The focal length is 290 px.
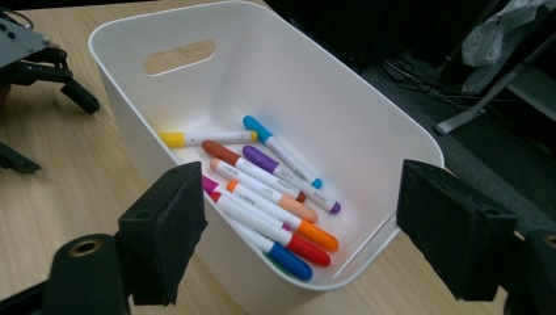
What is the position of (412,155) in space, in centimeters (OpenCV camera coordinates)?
(11.8, -0.2, 24.9)

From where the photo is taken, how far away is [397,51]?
6.486 feet

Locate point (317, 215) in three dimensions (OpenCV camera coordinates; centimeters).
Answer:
(4.5, 6.5, 31.7)

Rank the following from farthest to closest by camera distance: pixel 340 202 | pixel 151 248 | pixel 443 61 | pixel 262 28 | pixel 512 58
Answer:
pixel 443 61 > pixel 512 58 > pixel 340 202 > pixel 262 28 > pixel 151 248

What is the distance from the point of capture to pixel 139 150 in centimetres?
23.0

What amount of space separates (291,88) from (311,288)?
0.775 feet

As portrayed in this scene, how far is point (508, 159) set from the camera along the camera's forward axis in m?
1.615

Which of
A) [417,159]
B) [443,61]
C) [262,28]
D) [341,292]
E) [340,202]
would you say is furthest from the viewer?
[443,61]

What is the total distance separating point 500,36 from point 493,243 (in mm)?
1527

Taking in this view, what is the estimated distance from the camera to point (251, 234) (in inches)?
11.05

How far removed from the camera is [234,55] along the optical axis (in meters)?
0.338

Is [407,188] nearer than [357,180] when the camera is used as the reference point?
Yes

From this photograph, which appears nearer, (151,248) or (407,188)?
(151,248)

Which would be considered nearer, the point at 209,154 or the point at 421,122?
the point at 209,154

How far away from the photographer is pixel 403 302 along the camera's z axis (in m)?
0.297

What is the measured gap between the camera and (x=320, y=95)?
30.3cm

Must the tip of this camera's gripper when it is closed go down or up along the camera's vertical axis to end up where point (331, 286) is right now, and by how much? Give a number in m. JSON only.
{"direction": "down", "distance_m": 0.057}

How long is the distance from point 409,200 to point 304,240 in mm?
208

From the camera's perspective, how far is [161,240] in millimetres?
66

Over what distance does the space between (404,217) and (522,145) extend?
86.59 inches

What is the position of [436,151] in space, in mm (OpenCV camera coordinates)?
(127, -5, 228)

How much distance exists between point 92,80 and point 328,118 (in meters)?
0.316

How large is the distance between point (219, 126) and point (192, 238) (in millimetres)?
302

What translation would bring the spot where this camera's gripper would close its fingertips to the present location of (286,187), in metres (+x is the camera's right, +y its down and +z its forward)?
(0.001, 0.027, 0.211)

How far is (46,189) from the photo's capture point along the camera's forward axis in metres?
0.280

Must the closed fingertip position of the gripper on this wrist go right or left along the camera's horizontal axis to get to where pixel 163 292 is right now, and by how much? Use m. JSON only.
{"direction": "left", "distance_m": 0.036}

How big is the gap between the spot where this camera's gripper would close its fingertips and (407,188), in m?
0.039
